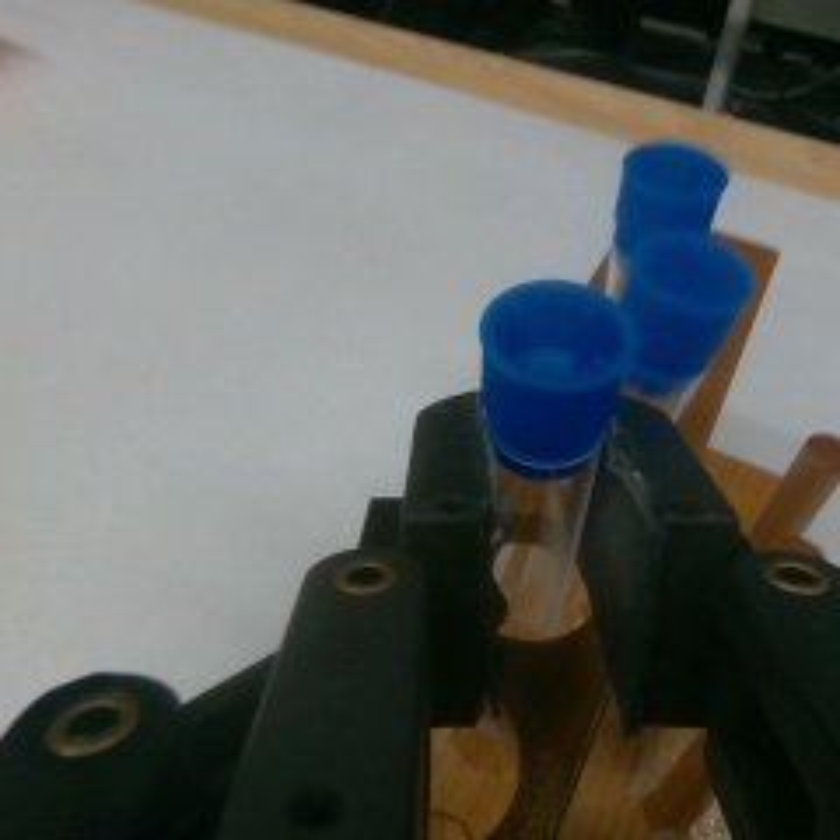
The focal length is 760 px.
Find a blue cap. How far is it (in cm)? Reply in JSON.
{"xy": [687, 292], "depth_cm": 8.6}
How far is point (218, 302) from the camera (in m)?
0.28
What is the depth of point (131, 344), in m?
0.27
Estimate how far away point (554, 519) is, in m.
0.09
